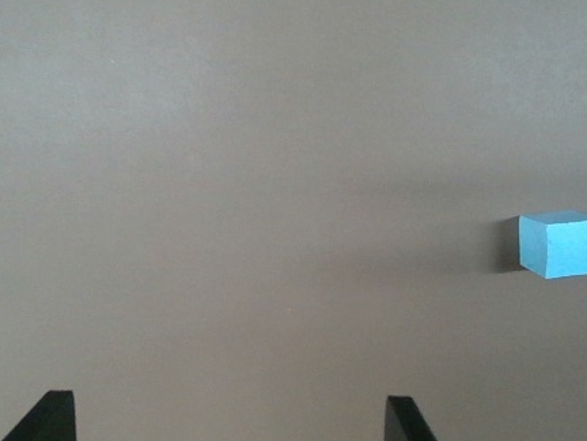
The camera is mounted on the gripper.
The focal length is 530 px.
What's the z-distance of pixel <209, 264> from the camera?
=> about 620 millimetres
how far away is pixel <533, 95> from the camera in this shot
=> about 603 millimetres
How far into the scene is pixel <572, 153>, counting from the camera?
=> about 616 millimetres
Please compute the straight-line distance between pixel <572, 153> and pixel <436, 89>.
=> about 174 millimetres
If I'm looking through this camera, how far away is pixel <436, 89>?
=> about 598 millimetres
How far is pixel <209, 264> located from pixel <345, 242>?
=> about 162 millimetres
